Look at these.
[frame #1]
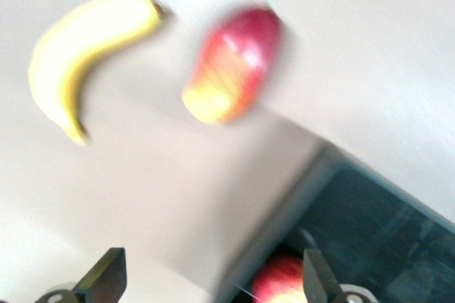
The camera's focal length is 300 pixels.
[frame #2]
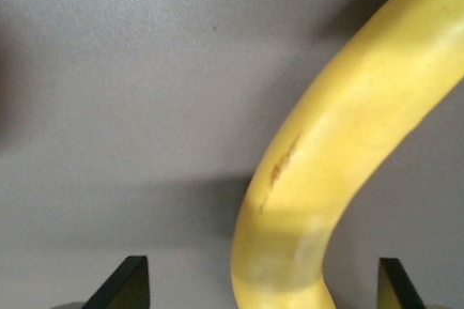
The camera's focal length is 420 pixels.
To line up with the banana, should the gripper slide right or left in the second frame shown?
right
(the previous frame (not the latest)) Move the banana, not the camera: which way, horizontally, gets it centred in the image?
right
